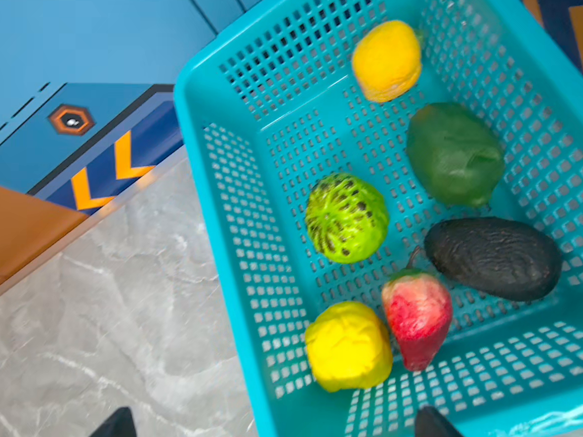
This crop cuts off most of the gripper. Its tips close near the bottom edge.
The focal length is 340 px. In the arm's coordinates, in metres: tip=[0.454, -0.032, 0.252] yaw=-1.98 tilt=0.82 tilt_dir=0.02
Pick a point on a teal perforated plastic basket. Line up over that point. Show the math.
Teal perforated plastic basket: at (189, 115)
Where the gripper would land: (371, 363)
Offset right in the picture: about -0.145 m
Offset up in the picture: about 0.206 m
Picture right, in the arm's axes = (cos(yaw), sin(yaw)) = (cos(-1.98), sin(-1.98)) = (-0.398, -0.917)
Picture up, in the arm's axes = (-sin(yaw), cos(yaw)) = (0.917, -0.398)
Move = offset right * picture right + offset up * picture up = -0.145 * (-0.398, -0.917) + 0.206 * (0.917, -0.398) = (0.247, 0.051) m
Target = tip + move = (0.454, -0.032) + (0.247, 0.051) = (0.701, 0.019) m
Length of the move = sqrt(0.247^2 + 0.051^2) = 0.252 m
Lined up already (within 0.02 m)? 0.252 >= 0.02, so no
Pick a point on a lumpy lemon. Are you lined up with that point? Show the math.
Lumpy lemon: at (347, 346)
Where the gripper would land: (371, 363)
Offset right in the picture: about -0.016 m
Offset up in the picture: about 0.012 m
Picture right, in the arm's axes = (cos(yaw), sin(yaw)) = (cos(-1.98), sin(-1.98)) = (-0.398, -0.917)
Picture up, in the arm's axes = (-sin(yaw), cos(yaw)) = (0.917, -0.398)
Move = offset right * picture right + offset up * picture up = -0.016 * (-0.398, -0.917) + 0.012 * (0.917, -0.398) = (0.017, 0.010) m
Target = tip + move = (0.454, -0.032) + (0.017, 0.010) = (0.471, -0.022) m
Length of the move = sqrt(0.017^2 + 0.010^2) = 0.01972 m
Lined up (within 0.02 m)? 0.01972 < 0.02, so yes
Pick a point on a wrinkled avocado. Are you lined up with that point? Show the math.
Wrinkled avocado: at (494, 258)
Where the gripper would land: (371, 363)
Offset right in the picture: about 0.089 m
Offset up in the picture: about 0.068 m
Picture right, in the arm's axes = (cos(yaw), sin(yaw)) = (cos(-1.98), sin(-1.98)) = (-0.398, -0.917)
Picture up, in the arm's axes = (-sin(yaw), cos(yaw)) = (0.917, -0.398)
Move = offset right * picture right + offset up * picture up = 0.089 * (-0.398, -0.917) + 0.068 * (0.917, -0.398) = (0.027, -0.109) m
Target = tip + move = (0.454, -0.032) + (0.027, -0.109) = (0.481, -0.141) m
Length of the move = sqrt(0.027^2 + (-0.109)^2) = 0.112 m
Lined up (within 0.02 m)? 0.112 >= 0.02, so no
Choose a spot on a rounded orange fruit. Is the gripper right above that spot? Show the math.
Rounded orange fruit: at (386, 59)
Where the gripper would land: (371, 363)
Offset right in the picture: about 0.032 m
Offset up in the picture: about 0.238 m
Picture right, in the arm's axes = (cos(yaw), sin(yaw)) = (cos(-1.98), sin(-1.98)) = (-0.398, -0.917)
Picture up, in the arm's axes = (-sin(yaw), cos(yaw)) = (0.917, -0.398)
Move = offset right * picture right + offset up * picture up = 0.032 * (-0.398, -0.917) + 0.238 * (0.917, -0.398) = (0.206, -0.124) m
Target = tip + move = (0.454, -0.032) + (0.206, -0.124) = (0.660, -0.156) m
Length of the move = sqrt(0.206^2 + (-0.124)^2) = 0.240 m
Lined up (within 0.02 m)? 0.240 >= 0.02, so no
